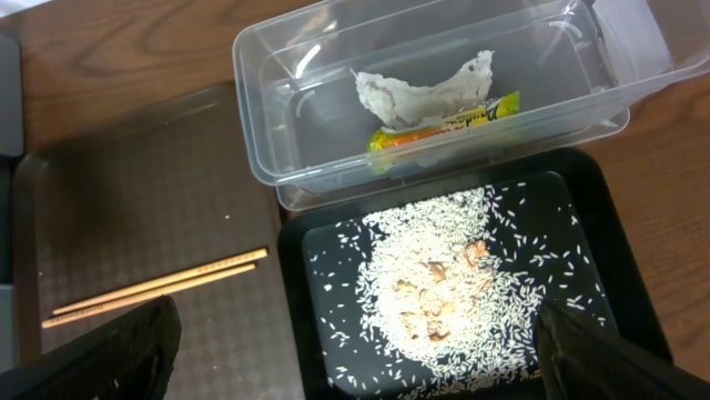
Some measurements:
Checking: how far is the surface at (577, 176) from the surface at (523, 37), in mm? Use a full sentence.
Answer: Going straight from the surface at (577, 176) to the surface at (523, 37) covers 148 mm.
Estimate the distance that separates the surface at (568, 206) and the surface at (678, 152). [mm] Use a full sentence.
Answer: The surface at (568, 206) and the surface at (678, 152) sit about 106 mm from each other.
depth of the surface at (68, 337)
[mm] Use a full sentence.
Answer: The surface at (68, 337) has a depth from the camera of 370 mm.
